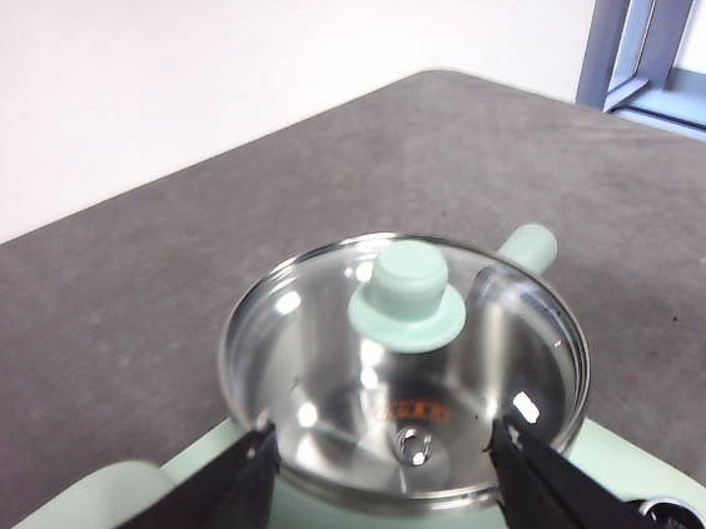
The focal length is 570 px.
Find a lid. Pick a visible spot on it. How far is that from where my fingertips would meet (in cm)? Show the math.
Where the fingertips would meet: pixel (392, 437), depth ≈ 12.3 cm
Lid: pixel (351, 374), depth ≈ 28.3 cm
Forward = object depth - fingertip depth = 28.3 - 12.3 = 16.0 cm
Right of the fingertips ≈ -1.9 cm
Down from the fingertips ≈ 0.7 cm
Distance = √(forward² + right² + down²) = √(16.0² + (-1.9)² + 0.7²) = 16.1 cm
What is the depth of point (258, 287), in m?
0.267
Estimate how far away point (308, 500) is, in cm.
20.5
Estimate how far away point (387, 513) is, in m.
0.196
